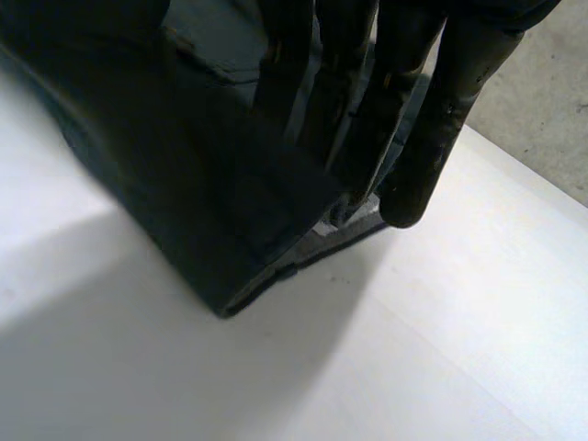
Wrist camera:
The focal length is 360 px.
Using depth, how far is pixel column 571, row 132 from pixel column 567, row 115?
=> 2.7 centimeters.
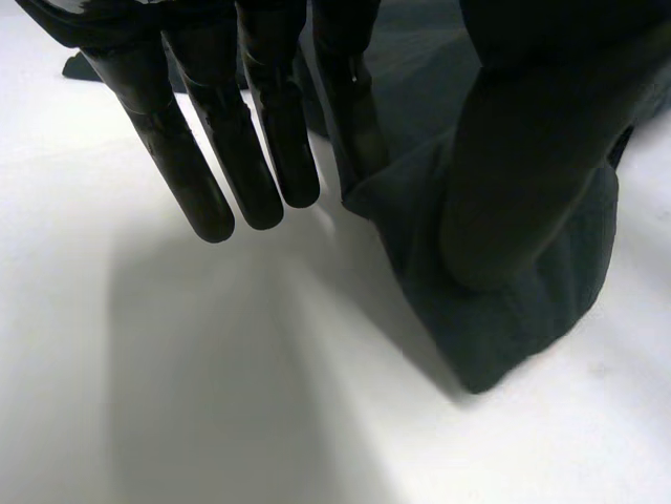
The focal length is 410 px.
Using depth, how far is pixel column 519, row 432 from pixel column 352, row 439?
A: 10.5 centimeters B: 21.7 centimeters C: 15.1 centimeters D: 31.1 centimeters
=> A: 10.5 centimeters
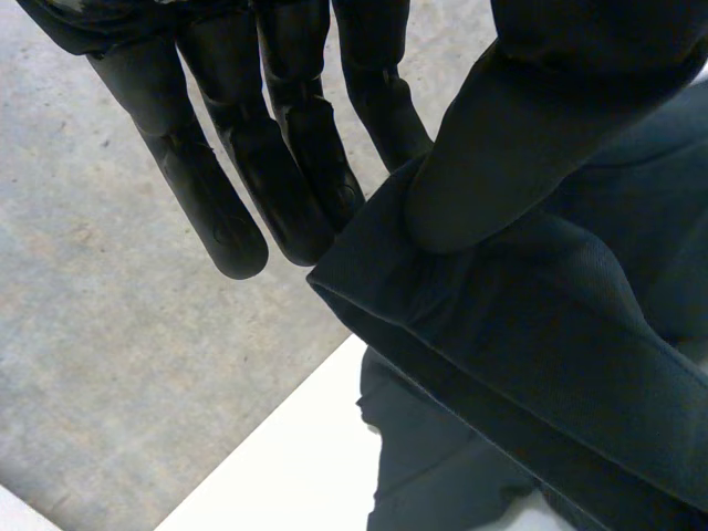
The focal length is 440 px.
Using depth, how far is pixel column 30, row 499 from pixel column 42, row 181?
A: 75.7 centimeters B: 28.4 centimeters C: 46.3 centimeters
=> C: 46.3 centimeters
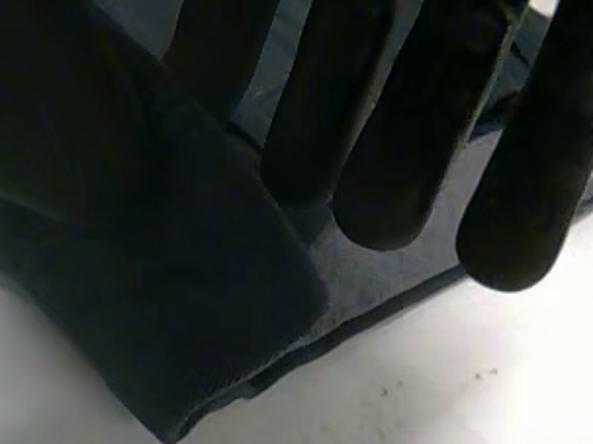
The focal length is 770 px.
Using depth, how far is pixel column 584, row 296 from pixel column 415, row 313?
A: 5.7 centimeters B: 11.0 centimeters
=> B: 11.0 centimeters
